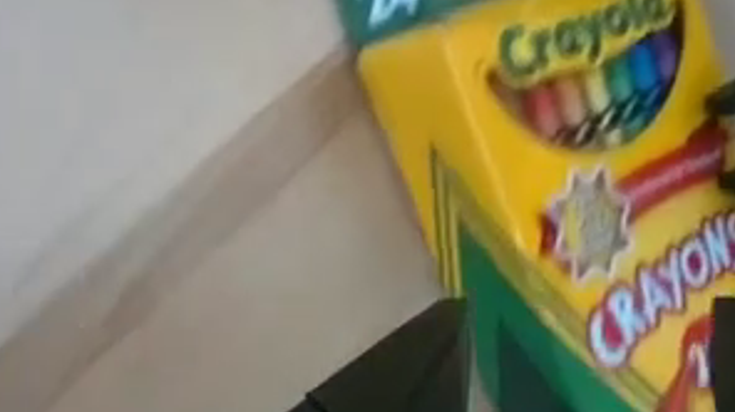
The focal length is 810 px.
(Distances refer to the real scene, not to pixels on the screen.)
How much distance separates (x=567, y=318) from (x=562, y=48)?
51 mm

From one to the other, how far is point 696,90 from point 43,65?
4.91 inches

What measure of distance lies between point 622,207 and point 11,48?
4.19 inches

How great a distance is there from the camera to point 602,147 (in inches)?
5.97

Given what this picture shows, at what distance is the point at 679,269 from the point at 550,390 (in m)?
0.039

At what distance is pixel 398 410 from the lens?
2.88 inches

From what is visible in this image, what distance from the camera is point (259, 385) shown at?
143 millimetres

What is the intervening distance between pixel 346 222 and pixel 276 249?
0.014 m

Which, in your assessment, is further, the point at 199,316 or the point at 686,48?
the point at 686,48

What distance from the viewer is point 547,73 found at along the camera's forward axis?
146 mm

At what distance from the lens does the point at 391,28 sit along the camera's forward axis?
0.159 meters

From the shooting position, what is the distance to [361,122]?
0.154 metres

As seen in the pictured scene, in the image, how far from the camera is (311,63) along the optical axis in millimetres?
151

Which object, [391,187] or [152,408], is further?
[391,187]

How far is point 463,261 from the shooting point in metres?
0.150

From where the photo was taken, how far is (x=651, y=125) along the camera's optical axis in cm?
15.9

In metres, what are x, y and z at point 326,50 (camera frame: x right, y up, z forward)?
(-0.007, 0.029, 0.152)

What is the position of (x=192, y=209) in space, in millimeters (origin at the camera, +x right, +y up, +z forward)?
(-28, -1, 139)

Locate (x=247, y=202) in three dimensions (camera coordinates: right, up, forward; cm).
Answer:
(-2.0, 0.1, 14.4)

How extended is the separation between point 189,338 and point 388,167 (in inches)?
1.85

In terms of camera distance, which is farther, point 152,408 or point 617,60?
point 617,60
